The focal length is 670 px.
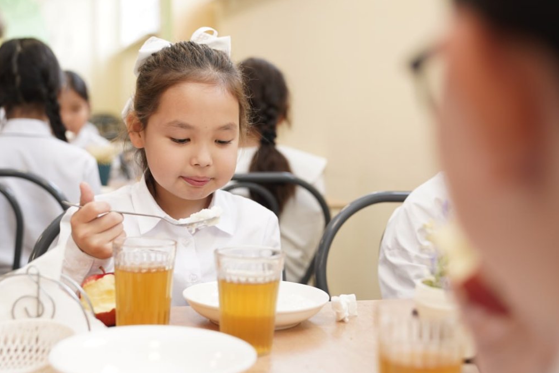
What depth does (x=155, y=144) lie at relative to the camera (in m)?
1.46

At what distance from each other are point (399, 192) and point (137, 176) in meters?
0.80

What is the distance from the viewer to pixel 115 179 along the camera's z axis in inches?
152

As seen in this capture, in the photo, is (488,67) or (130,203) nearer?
(488,67)

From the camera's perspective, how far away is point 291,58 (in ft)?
11.5

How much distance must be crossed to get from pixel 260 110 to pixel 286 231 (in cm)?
49

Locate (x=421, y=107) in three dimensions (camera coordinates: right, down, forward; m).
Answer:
(0.07, -0.04, 0.34)

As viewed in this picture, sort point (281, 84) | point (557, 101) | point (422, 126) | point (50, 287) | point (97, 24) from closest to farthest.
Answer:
point (557, 101) < point (50, 287) < point (422, 126) < point (281, 84) < point (97, 24)

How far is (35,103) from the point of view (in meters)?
2.34

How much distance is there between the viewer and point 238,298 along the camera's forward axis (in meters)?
0.87

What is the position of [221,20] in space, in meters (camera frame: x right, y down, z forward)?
(-0.41, -1.17, 4.71)

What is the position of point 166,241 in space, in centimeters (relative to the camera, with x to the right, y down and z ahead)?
(-16, 8, 96)

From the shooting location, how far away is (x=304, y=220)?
263cm

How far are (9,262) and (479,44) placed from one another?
2112mm

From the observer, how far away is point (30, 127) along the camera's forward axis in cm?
227

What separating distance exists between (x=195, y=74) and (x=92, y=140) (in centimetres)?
308

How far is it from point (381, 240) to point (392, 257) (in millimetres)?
58

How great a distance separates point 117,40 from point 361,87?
6.25m

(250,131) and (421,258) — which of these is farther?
(250,131)

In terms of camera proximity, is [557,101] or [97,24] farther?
[97,24]

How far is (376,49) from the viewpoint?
8.37 ft

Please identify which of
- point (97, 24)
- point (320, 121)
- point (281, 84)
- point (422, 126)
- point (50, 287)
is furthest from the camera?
point (97, 24)

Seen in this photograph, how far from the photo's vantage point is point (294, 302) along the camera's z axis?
3.59 feet
